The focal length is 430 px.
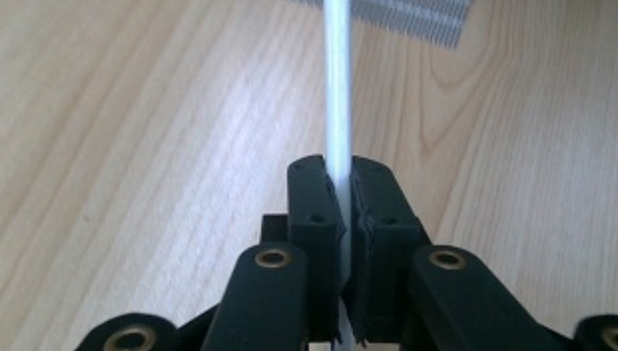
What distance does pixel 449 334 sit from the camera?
0.061 metres

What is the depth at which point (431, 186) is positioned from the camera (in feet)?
0.503

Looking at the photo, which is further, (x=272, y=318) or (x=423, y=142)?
(x=423, y=142)

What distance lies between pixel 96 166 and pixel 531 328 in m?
0.148

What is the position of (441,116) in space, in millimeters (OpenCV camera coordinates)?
(50, -22, 164)

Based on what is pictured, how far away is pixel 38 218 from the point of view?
149 mm

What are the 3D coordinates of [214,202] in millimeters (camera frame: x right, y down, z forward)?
(-33, 10, 152)

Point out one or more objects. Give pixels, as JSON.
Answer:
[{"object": "white stick", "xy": [337, 70]}]

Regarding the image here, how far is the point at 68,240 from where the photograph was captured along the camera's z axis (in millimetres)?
147

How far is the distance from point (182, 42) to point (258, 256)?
0.128 m

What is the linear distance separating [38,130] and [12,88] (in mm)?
23

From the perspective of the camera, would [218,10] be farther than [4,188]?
Yes

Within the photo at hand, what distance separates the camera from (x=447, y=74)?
0.171 meters

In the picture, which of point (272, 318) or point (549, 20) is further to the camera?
point (549, 20)

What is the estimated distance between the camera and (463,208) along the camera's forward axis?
0.150 metres

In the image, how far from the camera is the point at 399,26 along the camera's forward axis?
179 mm

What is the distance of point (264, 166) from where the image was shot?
0.157 metres

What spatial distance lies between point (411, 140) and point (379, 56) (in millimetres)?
38
